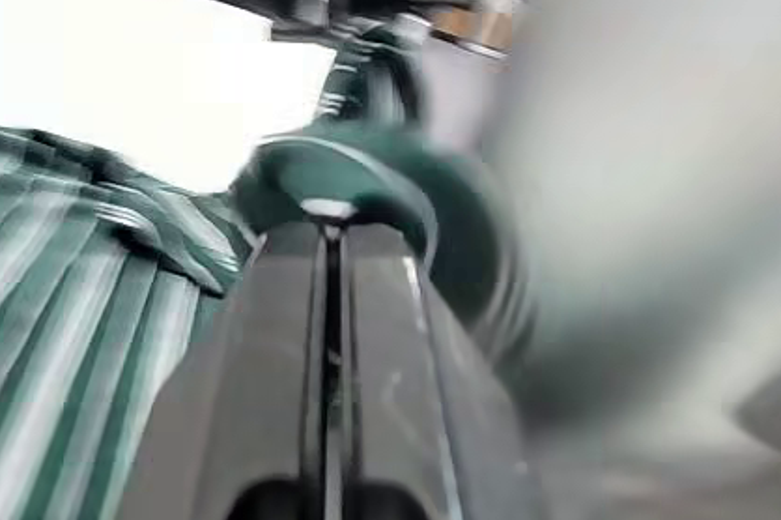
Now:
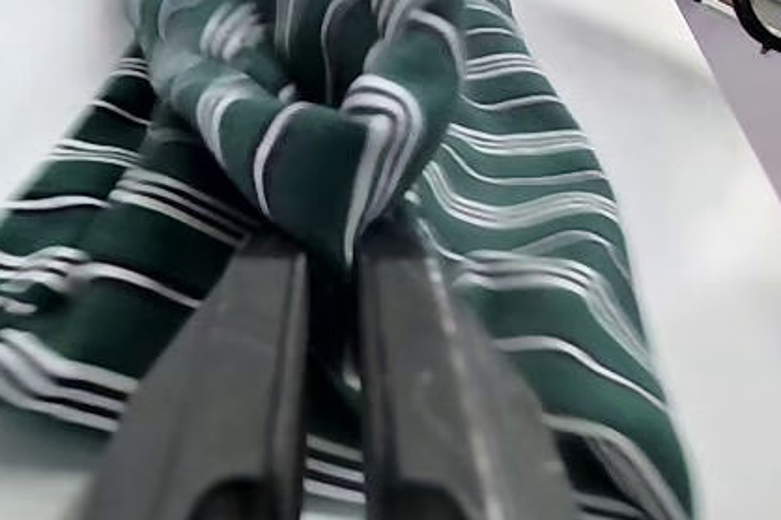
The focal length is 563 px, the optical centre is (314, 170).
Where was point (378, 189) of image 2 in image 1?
moved
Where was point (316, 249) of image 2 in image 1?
moved
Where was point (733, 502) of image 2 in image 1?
out of view
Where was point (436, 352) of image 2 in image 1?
on the gripper
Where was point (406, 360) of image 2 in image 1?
on the gripper
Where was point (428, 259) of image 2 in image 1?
on the gripper
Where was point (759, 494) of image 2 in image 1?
out of view
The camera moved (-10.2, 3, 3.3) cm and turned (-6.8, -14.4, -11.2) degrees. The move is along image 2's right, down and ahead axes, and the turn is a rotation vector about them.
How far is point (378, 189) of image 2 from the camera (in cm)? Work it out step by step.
In image 1: it moved, so can't triangulate
Estimated depth ≈ 7.9 cm
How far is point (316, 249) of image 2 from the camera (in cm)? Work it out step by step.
In image 1: it moved, so can't triangulate
Estimated depth ≈ 7.8 cm
